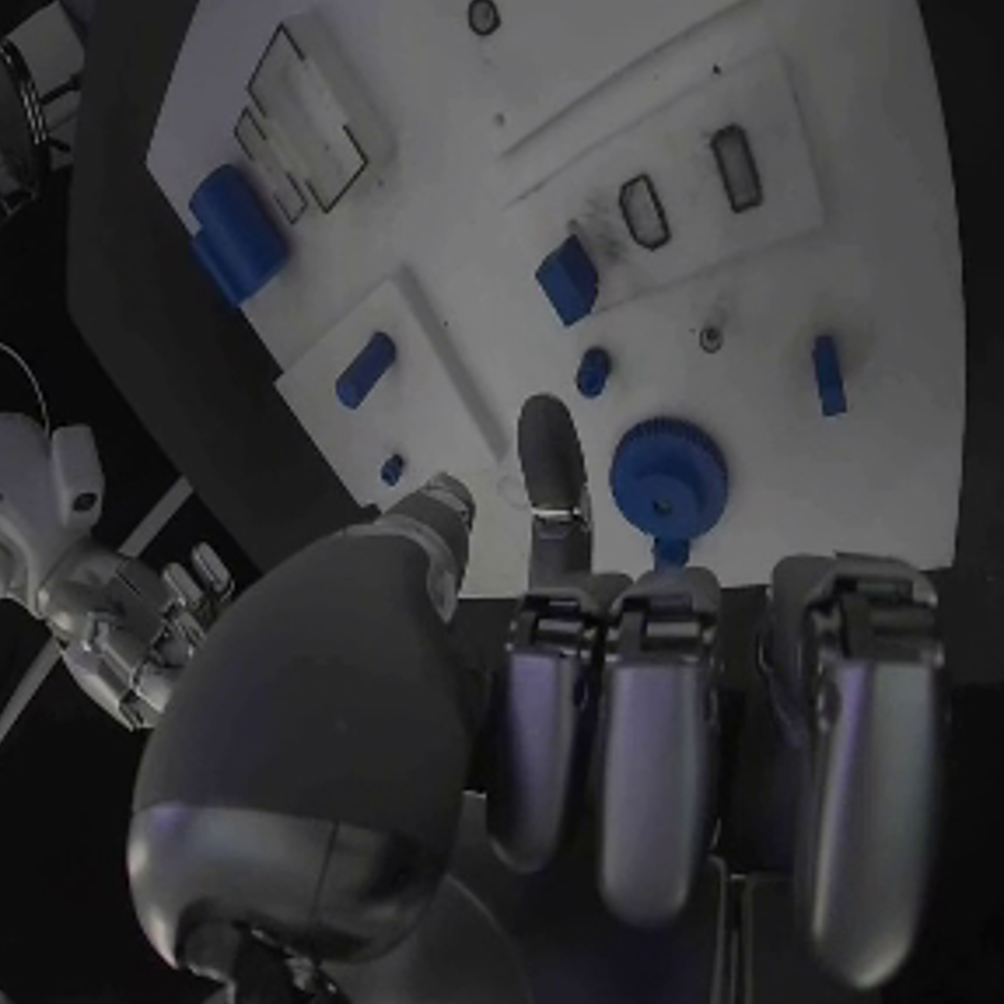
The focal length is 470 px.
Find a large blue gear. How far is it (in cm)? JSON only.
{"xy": [669, 481], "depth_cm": 21.6}
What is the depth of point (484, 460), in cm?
27.9
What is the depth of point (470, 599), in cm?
41.7
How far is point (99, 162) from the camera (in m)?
0.286
